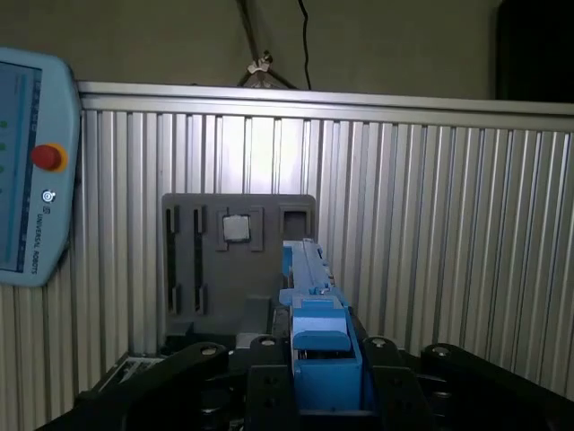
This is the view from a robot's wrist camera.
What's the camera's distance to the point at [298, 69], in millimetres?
1206 mm
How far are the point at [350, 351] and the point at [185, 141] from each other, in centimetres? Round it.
41 cm
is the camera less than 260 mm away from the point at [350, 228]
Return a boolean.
false
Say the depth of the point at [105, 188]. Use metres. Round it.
0.48 m
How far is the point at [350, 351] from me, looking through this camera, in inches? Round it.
5 in
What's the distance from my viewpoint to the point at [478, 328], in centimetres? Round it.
51 cm
